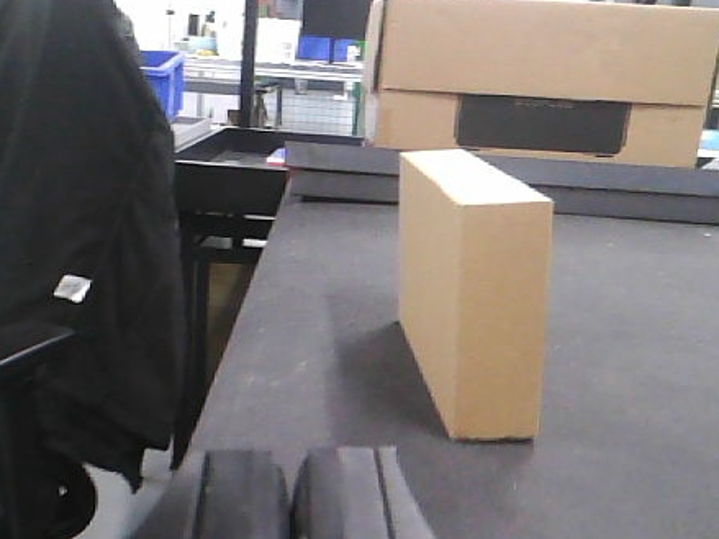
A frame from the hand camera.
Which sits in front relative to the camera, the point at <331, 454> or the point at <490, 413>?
The point at <331, 454>
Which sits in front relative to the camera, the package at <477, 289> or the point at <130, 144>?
The package at <477, 289>
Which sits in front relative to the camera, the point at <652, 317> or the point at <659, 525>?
The point at <659, 525>
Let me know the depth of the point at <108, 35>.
Approx. 95.3 centimeters
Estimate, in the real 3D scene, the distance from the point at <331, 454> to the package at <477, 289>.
Approx. 34.3 centimeters
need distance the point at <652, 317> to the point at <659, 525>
Approx. 35.9 centimeters
